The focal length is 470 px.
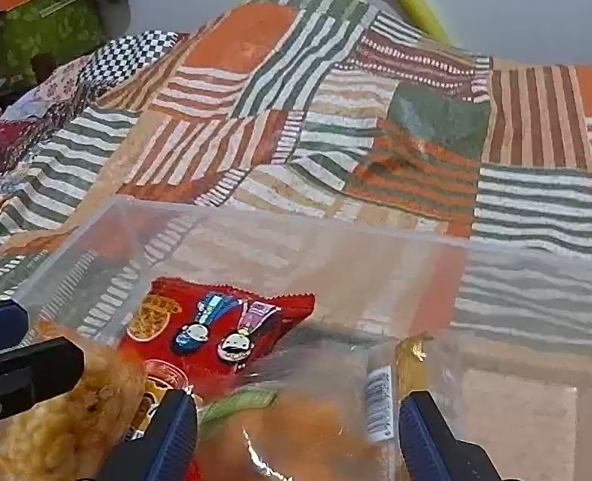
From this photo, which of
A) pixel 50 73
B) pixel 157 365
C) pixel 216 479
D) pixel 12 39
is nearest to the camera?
pixel 216 479

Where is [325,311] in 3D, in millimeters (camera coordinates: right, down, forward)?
(16, 38, 250)

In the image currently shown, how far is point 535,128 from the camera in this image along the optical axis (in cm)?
47.2

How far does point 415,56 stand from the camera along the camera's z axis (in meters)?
0.641

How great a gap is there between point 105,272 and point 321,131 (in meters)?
0.261

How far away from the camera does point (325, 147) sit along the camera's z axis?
0.449 meters

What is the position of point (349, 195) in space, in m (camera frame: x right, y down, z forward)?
(0.048, -0.041, 0.413)

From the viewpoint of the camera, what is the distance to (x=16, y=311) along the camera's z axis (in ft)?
0.506

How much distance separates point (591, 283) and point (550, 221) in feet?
0.344

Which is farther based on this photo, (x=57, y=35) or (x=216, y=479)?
(x=57, y=35)

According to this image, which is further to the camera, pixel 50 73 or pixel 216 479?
pixel 50 73

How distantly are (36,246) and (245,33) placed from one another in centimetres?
43.8

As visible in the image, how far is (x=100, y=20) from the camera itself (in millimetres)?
1575

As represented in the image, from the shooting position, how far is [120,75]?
0.920m

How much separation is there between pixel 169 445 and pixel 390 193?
353 mm

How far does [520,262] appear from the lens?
11.38 inches

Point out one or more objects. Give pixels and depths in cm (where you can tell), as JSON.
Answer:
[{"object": "box", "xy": [271, 224]}, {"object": "red packet", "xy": [218, 319], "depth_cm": 20.7}]

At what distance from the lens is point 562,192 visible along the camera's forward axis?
0.394m
